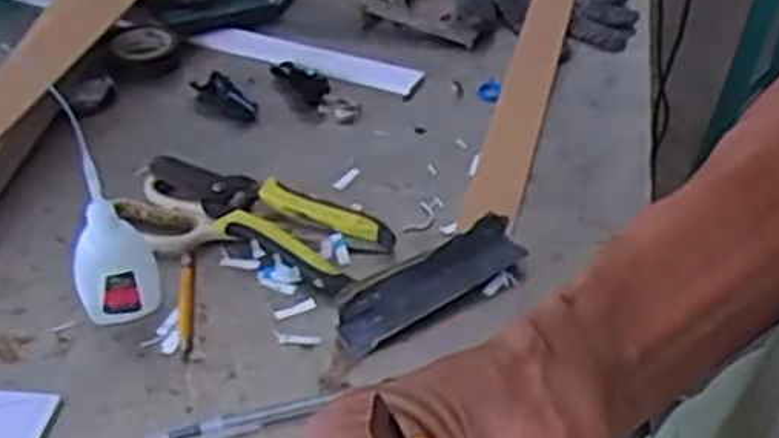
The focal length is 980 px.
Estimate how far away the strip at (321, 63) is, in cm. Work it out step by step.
Opposite edges: (206, 33), (419, 85)
Real size across the view ≈ 18.6 cm
Apparent size = √((419 - 206)² + (85 - 33)²) = 219 px
Depth = focal length · real size / apparent size = 980 · 18.6 / 219 = 83.2 cm
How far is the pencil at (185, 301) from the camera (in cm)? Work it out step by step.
Opposite edges: (186, 254), (185, 360)
Real size across the view ≈ 6.5 cm
Apparent size = √((186 - 185)² + (360 - 254)²) = 106 px
Depth = focal length · real size / apparent size = 980 · 6.5 / 106 = 60.1 cm
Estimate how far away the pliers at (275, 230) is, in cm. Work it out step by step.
Opposite edges: (150, 164), (389, 256)
Real size across the view ≈ 17.3 cm
Apparent size = √((389 - 150)² + (256 - 164)²) = 256 px
Depth = focal length · real size / apparent size = 980 · 17.3 / 256 = 66.2 cm
